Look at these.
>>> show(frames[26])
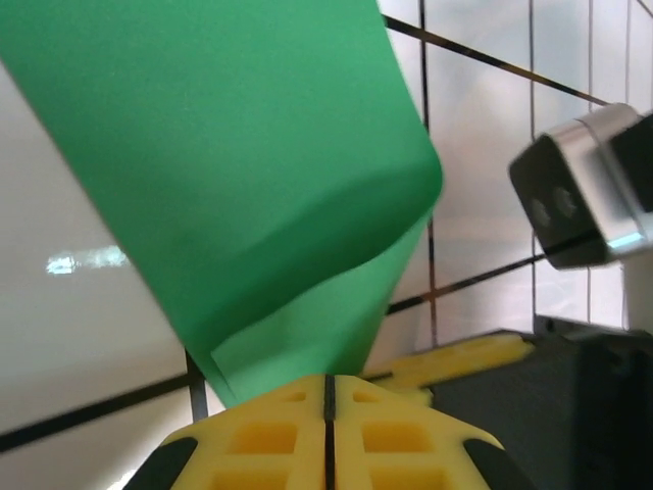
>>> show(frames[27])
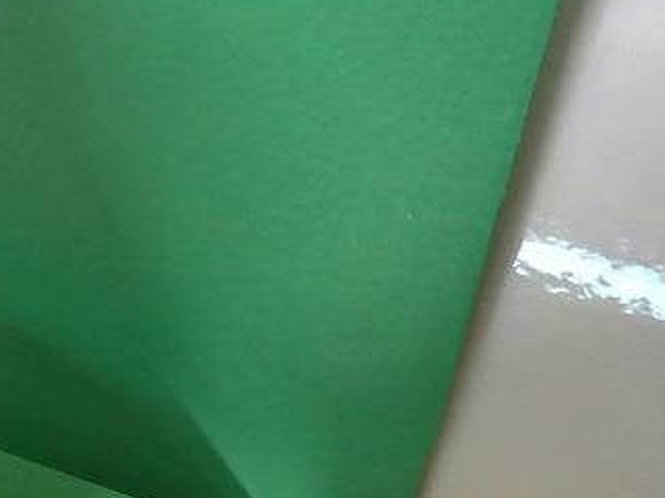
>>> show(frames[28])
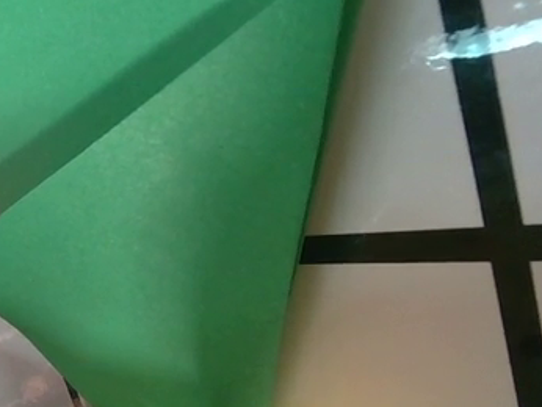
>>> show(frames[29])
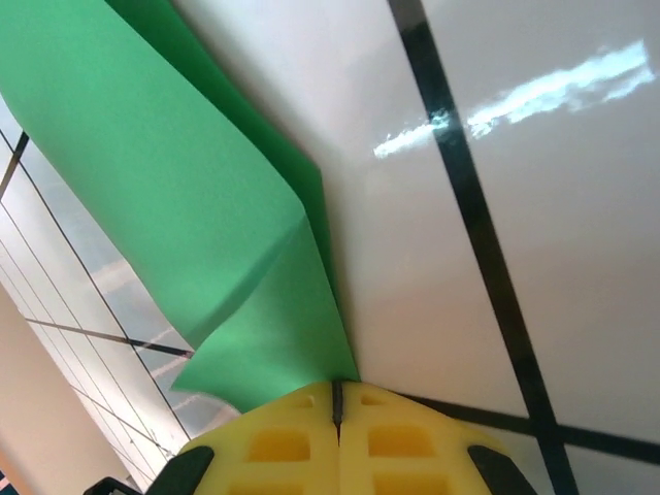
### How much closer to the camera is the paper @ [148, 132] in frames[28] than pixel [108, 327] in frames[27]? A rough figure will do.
3 cm

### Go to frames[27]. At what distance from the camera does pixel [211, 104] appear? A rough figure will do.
10 cm

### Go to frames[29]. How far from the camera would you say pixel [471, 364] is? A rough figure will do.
7 cm

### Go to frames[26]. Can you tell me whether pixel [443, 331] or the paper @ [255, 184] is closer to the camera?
the paper @ [255, 184]

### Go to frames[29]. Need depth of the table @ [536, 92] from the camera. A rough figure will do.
4 cm

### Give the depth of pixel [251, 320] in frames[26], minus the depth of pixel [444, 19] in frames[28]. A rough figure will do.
4 cm

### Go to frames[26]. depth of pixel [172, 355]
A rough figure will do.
9 cm

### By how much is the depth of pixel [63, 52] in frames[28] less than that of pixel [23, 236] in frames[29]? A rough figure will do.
17 cm

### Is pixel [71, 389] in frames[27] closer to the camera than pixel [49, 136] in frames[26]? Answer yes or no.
no

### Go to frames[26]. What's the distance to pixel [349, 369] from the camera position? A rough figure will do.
13 cm

